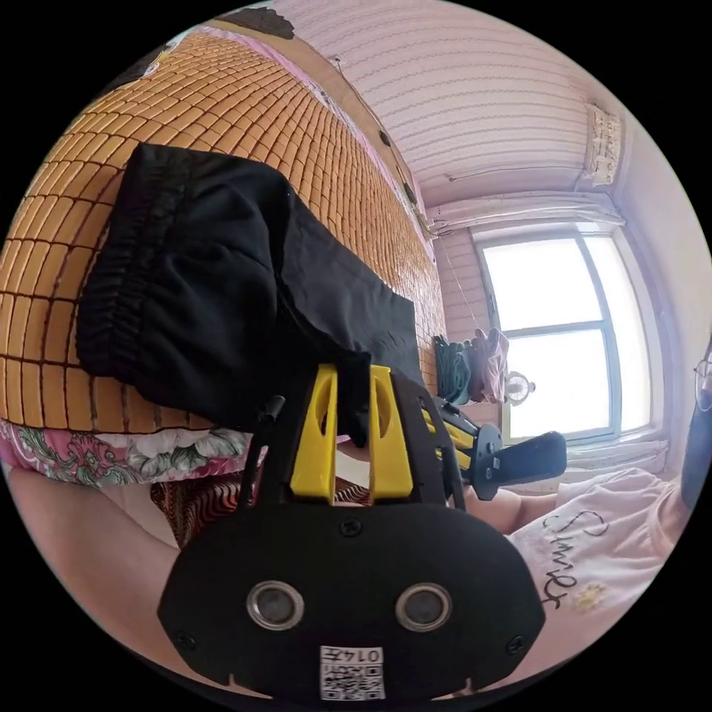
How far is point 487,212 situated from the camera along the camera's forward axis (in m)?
1.553

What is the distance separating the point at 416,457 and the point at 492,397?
996mm

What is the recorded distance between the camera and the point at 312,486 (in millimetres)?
60

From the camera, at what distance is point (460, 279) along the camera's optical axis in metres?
1.903

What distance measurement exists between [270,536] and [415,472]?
0.050 meters

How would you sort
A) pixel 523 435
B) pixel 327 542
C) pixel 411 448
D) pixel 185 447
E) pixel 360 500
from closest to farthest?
1. pixel 327 542
2. pixel 411 448
3. pixel 185 447
4. pixel 360 500
5. pixel 523 435

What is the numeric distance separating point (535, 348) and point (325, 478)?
2.229 metres

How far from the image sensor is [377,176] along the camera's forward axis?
619 millimetres

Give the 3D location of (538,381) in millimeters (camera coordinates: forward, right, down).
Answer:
(1504, 1654, 179)

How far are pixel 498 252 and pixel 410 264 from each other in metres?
1.812

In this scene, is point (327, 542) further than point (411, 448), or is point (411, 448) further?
point (411, 448)

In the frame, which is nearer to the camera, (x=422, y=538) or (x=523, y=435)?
(x=422, y=538)

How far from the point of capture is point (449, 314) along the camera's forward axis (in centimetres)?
191.9

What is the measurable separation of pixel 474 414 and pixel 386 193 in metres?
1.820

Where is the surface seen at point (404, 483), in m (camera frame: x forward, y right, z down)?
(0.062, 0.015, 0.040)

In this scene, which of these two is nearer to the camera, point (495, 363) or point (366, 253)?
point (366, 253)

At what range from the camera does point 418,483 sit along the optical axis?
61 millimetres

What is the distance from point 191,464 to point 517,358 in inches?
87.53

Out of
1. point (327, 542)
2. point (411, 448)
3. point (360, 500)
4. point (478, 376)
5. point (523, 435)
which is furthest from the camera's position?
point (523, 435)

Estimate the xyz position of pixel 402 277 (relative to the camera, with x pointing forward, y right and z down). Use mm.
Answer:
(664, 146, -288)

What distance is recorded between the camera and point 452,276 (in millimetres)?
1937

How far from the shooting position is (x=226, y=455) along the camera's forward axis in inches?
6.90

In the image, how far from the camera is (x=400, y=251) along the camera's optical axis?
69.7cm
